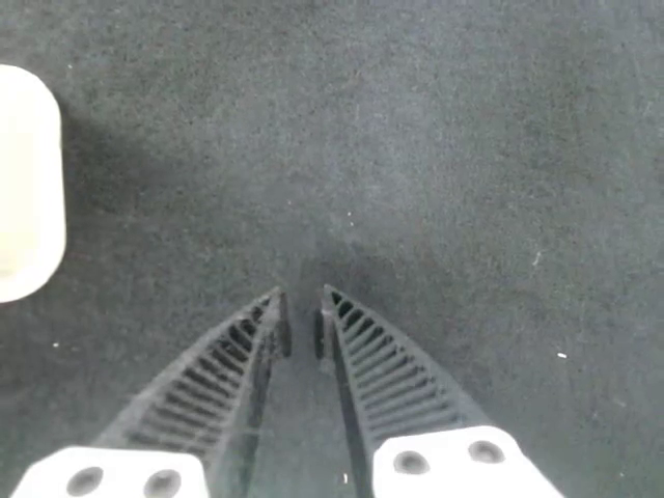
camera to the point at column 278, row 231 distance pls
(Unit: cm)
14.5 centimeters
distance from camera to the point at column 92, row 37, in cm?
14.8 centimeters
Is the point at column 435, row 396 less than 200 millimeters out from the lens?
yes
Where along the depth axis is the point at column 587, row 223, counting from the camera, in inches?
6.0 inches
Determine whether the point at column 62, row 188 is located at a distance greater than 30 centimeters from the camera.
no
